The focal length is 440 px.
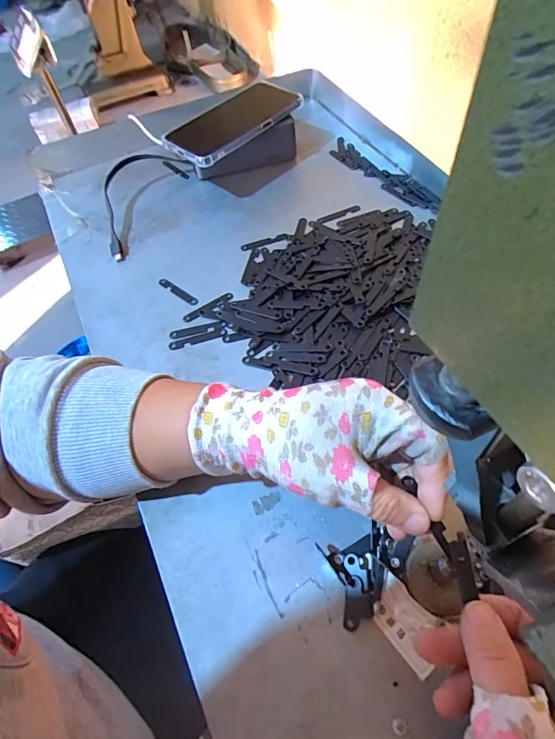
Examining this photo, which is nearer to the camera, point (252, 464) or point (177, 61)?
point (252, 464)

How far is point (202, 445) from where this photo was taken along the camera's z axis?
259 millimetres

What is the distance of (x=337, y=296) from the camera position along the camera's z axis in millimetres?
401

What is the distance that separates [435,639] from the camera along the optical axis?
0.21 meters

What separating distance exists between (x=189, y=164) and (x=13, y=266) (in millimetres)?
1444

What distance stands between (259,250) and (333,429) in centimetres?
27.7

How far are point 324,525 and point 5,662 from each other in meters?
0.20

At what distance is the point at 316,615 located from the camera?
10.68 inches

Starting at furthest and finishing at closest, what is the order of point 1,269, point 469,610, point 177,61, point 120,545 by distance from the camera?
point 177,61
point 1,269
point 120,545
point 469,610

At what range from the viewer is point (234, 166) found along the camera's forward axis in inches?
21.04

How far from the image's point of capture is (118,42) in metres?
2.23

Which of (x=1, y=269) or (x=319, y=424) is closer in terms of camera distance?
(x=319, y=424)

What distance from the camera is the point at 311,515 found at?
0.30 meters

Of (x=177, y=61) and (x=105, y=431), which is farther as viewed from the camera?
(x=177, y=61)

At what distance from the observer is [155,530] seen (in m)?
0.30

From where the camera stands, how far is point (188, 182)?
545mm

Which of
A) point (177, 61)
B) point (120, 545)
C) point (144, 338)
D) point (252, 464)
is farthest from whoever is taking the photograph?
point (177, 61)

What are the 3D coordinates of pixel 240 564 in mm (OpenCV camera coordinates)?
(-24, 127, 290)

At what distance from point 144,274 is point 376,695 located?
39.3 cm

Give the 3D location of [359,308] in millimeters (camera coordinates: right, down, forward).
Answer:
(73, -55, 392)

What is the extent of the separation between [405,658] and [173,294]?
344mm

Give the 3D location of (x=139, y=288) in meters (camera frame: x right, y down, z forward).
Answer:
(-0.138, -0.081, 0.440)

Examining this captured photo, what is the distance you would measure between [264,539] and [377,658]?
0.09 meters
